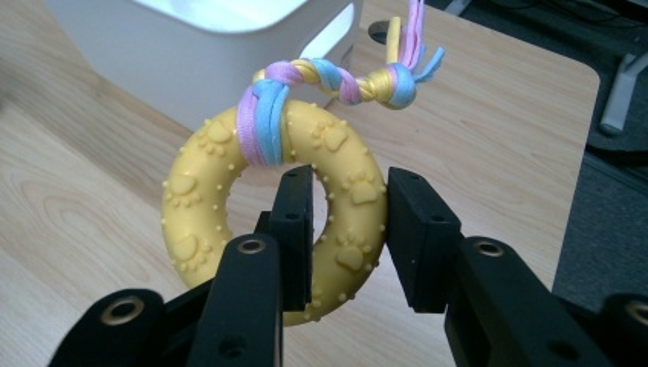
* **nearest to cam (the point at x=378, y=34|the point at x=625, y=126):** The point at x=378, y=34
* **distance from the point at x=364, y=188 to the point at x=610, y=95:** 168 cm
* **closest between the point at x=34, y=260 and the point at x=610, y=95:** The point at x=34, y=260
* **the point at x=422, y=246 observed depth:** 7 cm
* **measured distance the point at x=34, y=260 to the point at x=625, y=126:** 173 cm
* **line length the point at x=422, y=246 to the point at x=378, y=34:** 40 cm
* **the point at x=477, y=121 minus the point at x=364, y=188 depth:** 26 cm
